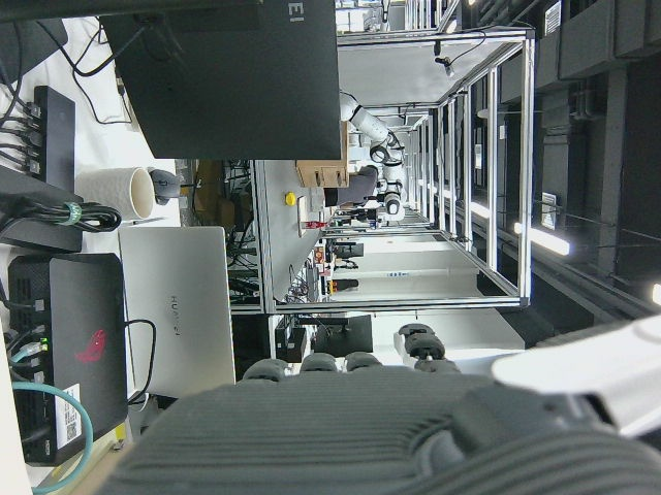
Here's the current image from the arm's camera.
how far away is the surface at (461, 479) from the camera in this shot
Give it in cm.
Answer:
6.6 cm
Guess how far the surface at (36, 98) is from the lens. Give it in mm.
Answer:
651 mm
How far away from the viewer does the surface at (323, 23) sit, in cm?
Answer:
64.3 cm
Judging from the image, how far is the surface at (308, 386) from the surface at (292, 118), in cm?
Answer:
70.5 cm
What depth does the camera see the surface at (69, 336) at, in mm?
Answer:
668 mm
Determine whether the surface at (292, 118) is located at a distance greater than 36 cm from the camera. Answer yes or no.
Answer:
Yes
